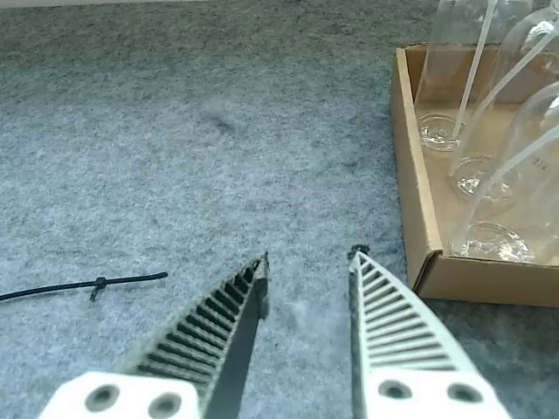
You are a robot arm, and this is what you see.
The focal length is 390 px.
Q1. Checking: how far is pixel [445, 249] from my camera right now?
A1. 20.2 centimetres

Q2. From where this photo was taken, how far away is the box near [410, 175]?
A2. 19.3 centimetres

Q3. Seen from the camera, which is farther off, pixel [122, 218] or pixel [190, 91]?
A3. Pixel [190, 91]

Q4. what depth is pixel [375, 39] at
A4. 32.5 centimetres

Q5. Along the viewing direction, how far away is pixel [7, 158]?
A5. 26.5 centimetres

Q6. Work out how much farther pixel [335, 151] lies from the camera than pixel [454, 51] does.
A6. 5.2 centimetres

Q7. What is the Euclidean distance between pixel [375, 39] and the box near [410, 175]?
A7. 18.1 centimetres

